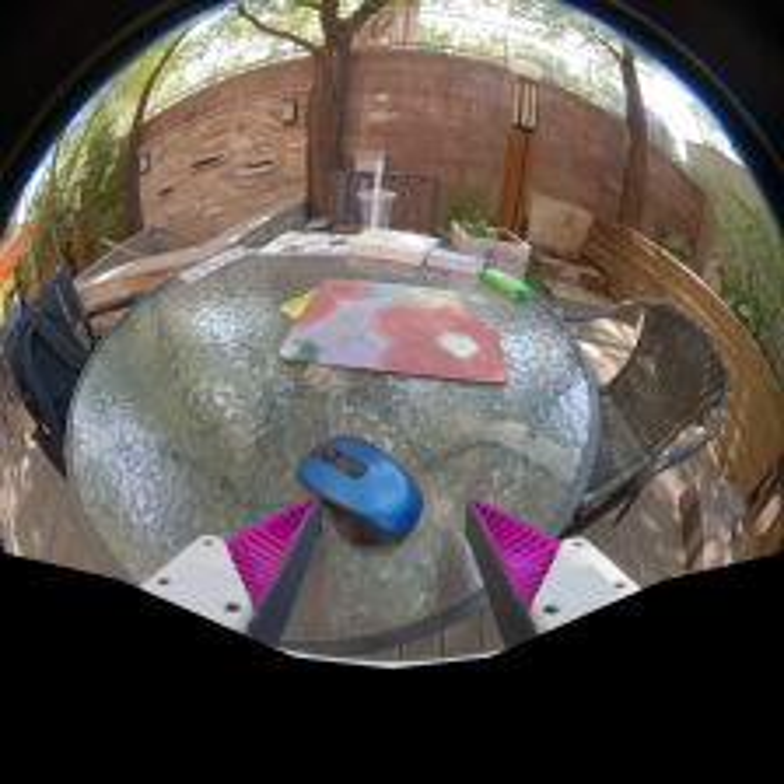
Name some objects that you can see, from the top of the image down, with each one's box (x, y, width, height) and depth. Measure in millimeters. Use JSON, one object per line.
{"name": "clear plastic cup", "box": [357, 189, 39, 39], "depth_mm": 581}
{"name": "white planter box", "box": [452, 220, 80, 60], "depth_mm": 1583}
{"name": "white book", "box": [346, 228, 92, 38], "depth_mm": 530}
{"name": "green highlighter", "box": [480, 266, 52, 35], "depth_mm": 482}
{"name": "floral mouse pad", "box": [280, 280, 228, 102], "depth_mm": 371}
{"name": "yellow sticky note", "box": [280, 290, 35, 28], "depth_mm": 401}
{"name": "blue computer mouse", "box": [298, 438, 126, 108], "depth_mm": 190}

